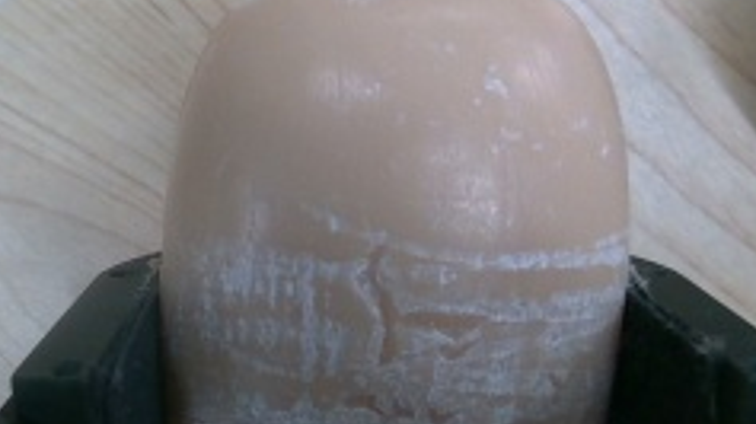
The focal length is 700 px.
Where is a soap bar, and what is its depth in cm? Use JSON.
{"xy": [393, 294], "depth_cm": 6.6}
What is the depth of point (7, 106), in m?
0.111
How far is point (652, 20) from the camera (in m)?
0.113
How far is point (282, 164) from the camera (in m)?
0.065
